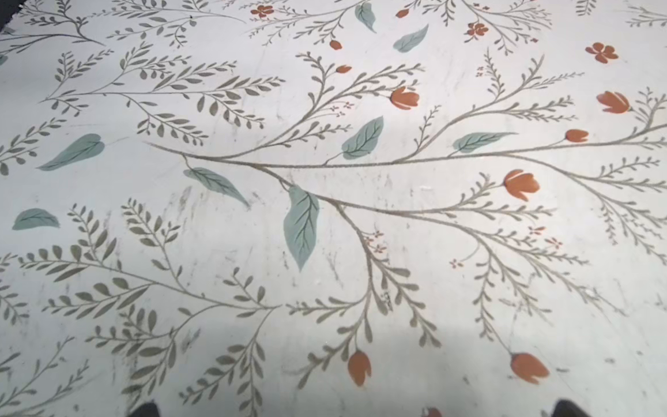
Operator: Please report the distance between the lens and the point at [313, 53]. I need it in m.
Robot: The point at [313, 53] is at a depth of 0.235 metres.
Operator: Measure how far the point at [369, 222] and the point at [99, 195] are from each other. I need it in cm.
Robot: In the real scene, the point at [369, 222] and the point at [99, 195] are separated by 12.9 centimetres, point to point.
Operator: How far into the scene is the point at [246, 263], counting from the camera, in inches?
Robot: From where the picture was taken, the point at [246, 263] is about 6.4 inches away.
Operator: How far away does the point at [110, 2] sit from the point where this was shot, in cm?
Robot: The point at [110, 2] lies at roughly 29.3 centimetres from the camera.
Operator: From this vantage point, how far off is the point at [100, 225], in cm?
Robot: The range from the camera to the point at [100, 225] is 18.1 centimetres.
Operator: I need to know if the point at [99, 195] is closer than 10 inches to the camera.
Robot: Yes.
